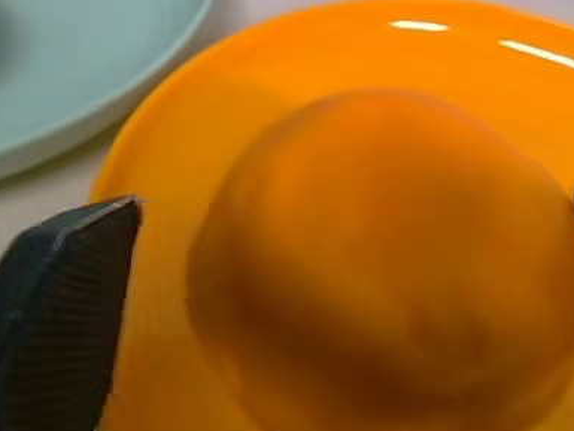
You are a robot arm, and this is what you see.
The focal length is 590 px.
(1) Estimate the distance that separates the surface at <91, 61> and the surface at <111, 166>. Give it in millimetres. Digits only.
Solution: 58
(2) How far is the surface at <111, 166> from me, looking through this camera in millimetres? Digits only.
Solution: 139
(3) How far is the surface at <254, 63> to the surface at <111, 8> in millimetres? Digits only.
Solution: 62
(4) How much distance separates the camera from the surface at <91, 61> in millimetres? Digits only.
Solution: 181
